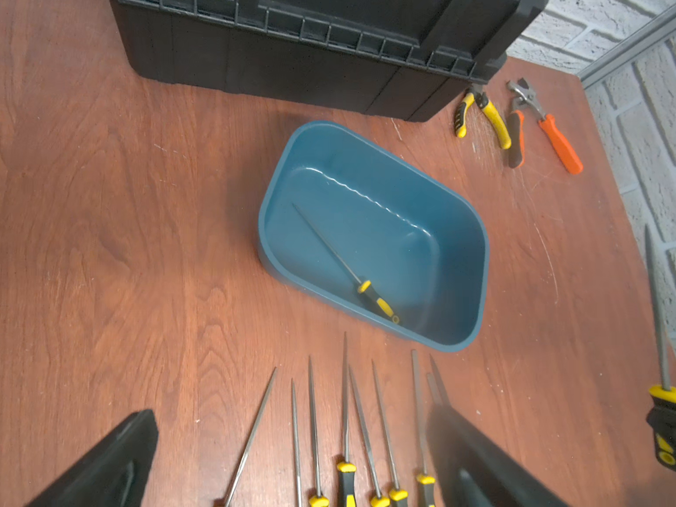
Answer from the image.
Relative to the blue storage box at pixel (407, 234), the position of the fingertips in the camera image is lower.
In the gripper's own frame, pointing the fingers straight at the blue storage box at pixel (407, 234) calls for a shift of 5.6 inches right and 2.6 inches down.
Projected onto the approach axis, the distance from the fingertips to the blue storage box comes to 10.9 inches.
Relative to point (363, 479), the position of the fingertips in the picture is higher.
